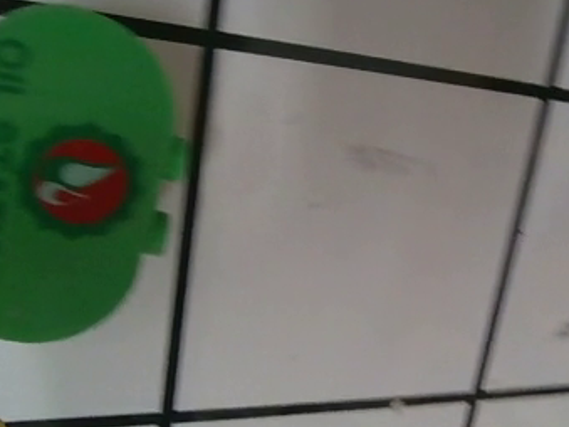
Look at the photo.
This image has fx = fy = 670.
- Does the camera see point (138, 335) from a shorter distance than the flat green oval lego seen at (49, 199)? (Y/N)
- N
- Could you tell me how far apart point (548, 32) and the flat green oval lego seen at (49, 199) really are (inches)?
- 6 inches
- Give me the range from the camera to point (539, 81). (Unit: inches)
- 7 inches
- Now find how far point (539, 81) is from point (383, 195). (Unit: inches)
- 2 inches
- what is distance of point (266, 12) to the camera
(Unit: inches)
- 6 inches
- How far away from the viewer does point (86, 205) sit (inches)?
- 5 inches
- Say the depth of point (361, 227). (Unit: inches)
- 7 inches
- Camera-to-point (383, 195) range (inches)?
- 7 inches
